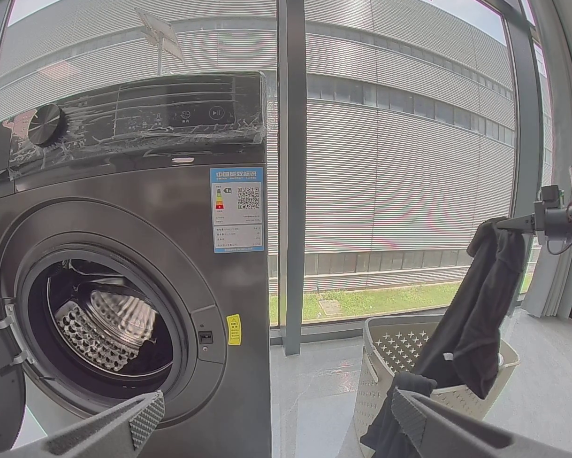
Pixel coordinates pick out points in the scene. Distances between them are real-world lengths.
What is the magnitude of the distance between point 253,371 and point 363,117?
1.016 meters

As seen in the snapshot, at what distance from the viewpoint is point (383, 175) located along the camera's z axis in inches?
41.01

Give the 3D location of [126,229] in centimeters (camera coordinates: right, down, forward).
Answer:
(-21.3, -0.5, 29.1)

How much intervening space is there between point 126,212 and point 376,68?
1.108m

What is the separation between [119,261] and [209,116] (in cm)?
22.8

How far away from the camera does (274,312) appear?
1054 millimetres

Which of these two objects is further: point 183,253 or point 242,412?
point 242,412

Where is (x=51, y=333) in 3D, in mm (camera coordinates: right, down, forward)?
(-470, 187, 330)

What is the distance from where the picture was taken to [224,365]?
1.136 feet

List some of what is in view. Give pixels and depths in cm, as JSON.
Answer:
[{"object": "basket", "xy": [396, 349], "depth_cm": 62.6}, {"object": "machine", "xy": [133, 195], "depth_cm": 28.2}]

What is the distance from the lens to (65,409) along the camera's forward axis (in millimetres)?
299

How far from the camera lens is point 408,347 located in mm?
626

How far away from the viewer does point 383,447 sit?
35.4 centimetres

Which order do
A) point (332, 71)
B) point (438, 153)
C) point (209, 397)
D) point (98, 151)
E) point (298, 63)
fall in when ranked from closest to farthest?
point (98, 151) < point (209, 397) < point (298, 63) < point (332, 71) < point (438, 153)

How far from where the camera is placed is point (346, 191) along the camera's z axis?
1.024 meters

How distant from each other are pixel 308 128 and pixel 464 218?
0.967 meters

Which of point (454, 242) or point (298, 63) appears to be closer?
point (298, 63)

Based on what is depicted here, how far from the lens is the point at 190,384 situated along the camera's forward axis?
0.345 metres
